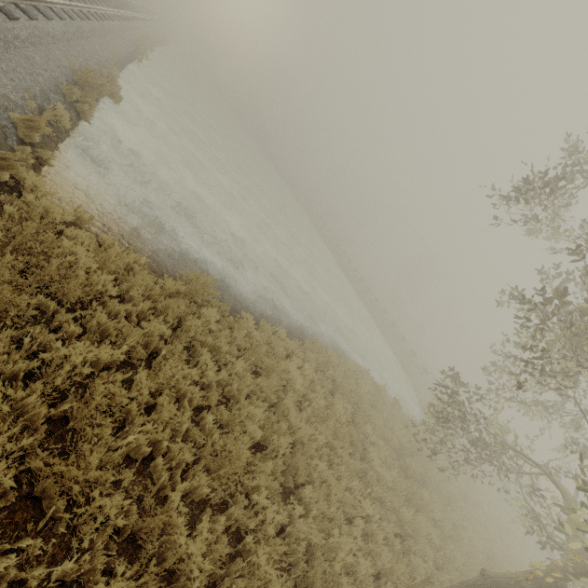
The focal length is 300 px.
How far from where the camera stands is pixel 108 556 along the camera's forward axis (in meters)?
3.09

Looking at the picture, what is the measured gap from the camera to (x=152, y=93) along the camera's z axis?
19676mm

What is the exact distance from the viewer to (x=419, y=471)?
35.1 ft

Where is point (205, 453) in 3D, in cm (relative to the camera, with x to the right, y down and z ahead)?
(-138, 249, 464)

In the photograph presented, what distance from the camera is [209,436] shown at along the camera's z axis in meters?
4.52

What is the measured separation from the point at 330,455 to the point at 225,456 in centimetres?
350

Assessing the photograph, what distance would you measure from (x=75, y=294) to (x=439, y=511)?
12.5m

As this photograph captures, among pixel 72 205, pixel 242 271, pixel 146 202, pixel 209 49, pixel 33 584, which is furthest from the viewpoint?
pixel 209 49

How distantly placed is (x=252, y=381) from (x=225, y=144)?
30.0m

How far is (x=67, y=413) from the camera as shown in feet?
11.5

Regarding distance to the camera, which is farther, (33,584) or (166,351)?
(166,351)

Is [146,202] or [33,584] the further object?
[146,202]

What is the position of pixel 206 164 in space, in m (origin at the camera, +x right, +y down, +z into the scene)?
(-5.51, -8.14, 18.82)

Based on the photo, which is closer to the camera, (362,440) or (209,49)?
(362,440)

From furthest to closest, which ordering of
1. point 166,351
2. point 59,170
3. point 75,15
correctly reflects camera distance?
point 75,15
point 59,170
point 166,351

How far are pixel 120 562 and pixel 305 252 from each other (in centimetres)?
2418

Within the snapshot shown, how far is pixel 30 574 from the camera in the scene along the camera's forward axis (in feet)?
8.21

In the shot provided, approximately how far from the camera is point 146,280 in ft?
18.7

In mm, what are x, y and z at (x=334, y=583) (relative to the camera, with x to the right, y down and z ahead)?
(661, 4778, 4889)

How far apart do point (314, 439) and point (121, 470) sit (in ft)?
14.2
